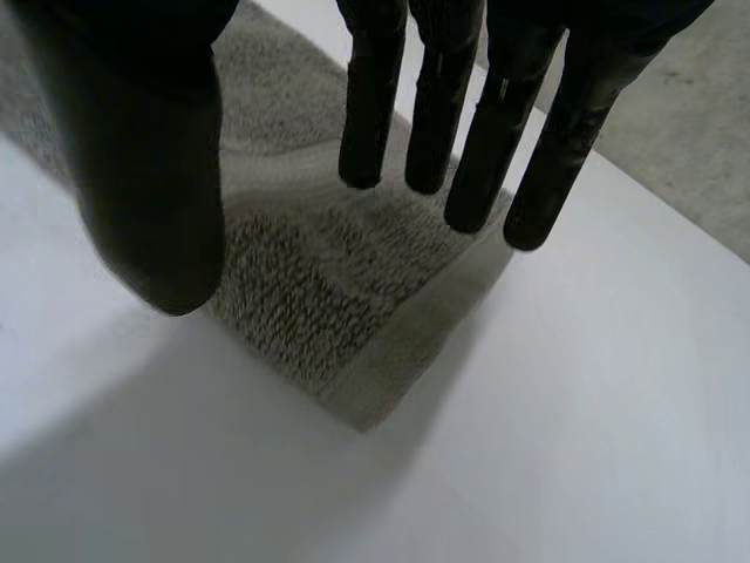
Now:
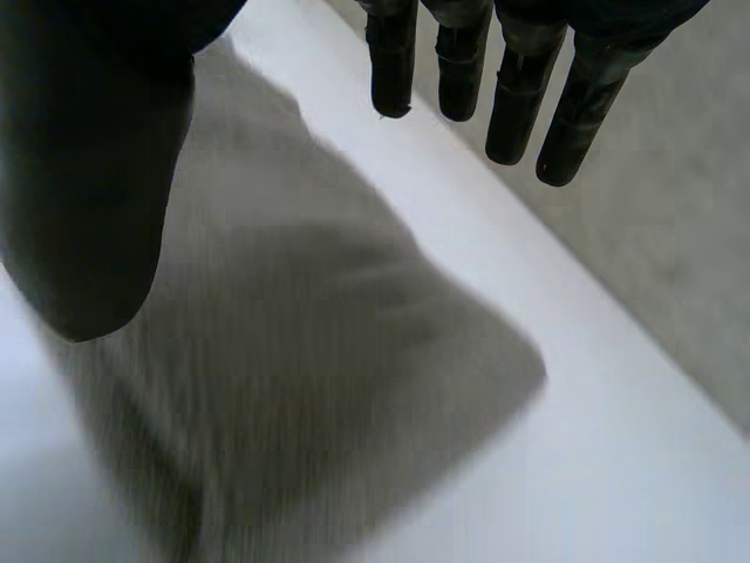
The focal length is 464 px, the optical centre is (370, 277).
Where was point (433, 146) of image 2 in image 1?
out of view
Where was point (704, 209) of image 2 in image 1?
out of view
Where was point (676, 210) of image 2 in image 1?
out of view
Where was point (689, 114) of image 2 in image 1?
out of view
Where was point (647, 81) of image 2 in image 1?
out of view
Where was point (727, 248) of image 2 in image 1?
out of view
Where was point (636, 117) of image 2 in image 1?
out of view
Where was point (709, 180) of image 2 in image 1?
out of view
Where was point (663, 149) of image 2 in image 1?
out of view
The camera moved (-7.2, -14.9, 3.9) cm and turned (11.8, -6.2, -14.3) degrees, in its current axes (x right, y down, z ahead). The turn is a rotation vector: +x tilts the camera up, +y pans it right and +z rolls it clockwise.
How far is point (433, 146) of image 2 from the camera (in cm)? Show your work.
Same point in image 1: out of view, so can't triangulate
Estimated depth ≈ 60.8 cm
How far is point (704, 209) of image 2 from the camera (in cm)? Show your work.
Same point in image 1: out of view, so can't triangulate
Estimated depth ≈ 51.6 cm
